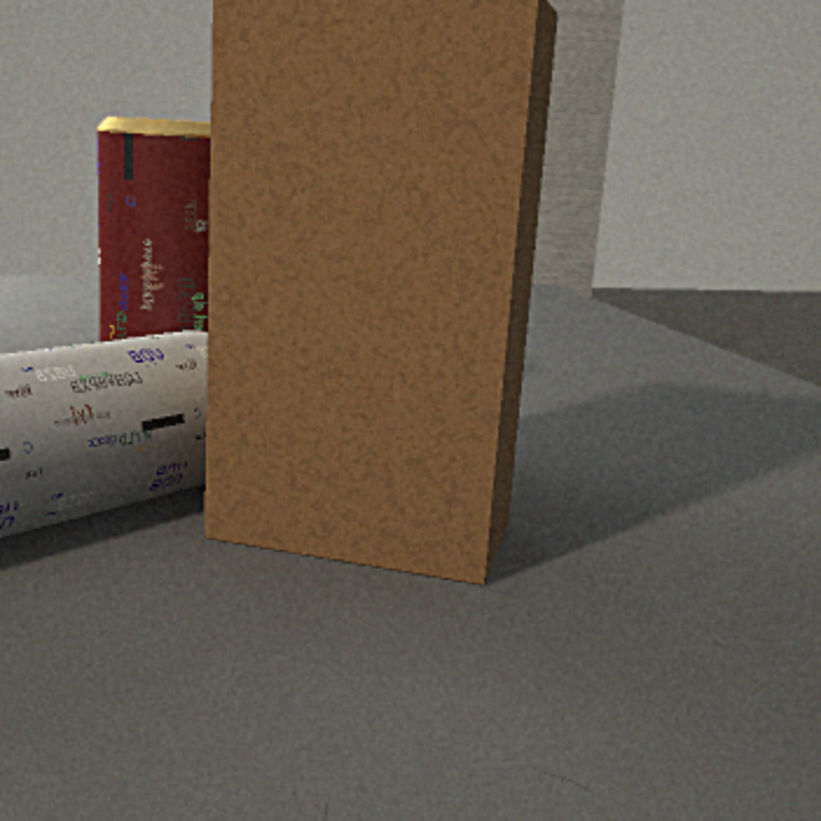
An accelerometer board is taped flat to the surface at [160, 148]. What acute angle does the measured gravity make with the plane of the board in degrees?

approximately 0°

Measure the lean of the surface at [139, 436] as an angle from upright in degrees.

approximately 8°

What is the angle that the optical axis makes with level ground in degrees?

approximately 16°

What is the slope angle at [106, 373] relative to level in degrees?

approximately 34°

